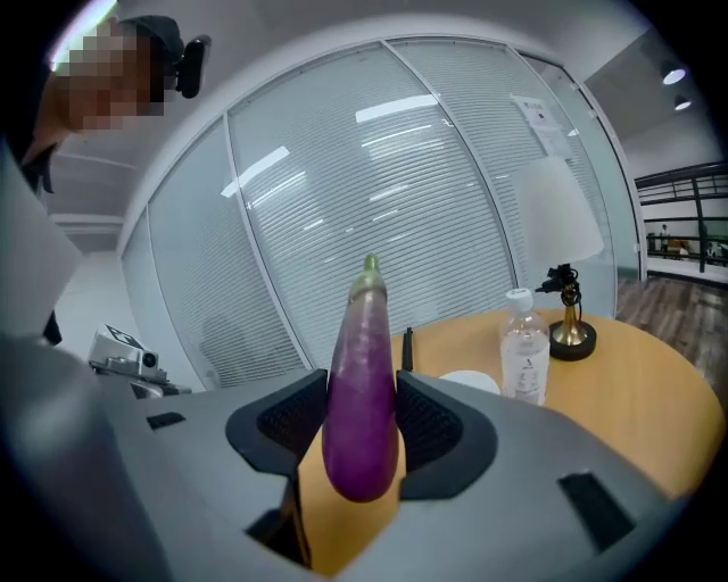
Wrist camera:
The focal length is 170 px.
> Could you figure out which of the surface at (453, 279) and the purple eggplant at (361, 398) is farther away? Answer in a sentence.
Checking the surface at (453, 279) against the purple eggplant at (361, 398), the farther from the camera turns out to be the surface at (453, 279).
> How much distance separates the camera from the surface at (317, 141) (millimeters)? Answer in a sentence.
The estimated depth of the surface at (317, 141) from the camera is 648 millimeters.
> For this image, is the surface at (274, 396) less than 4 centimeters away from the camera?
Nope
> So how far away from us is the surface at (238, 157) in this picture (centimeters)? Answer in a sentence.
The surface at (238, 157) has a depth from the camera of 69.0 centimeters.
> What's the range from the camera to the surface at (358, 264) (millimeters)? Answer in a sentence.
The estimated depth of the surface at (358, 264) from the camera is 726 millimeters.
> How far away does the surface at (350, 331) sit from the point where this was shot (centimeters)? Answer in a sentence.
From the viewpoint of this photo, the surface at (350, 331) is 11.9 centimeters away.
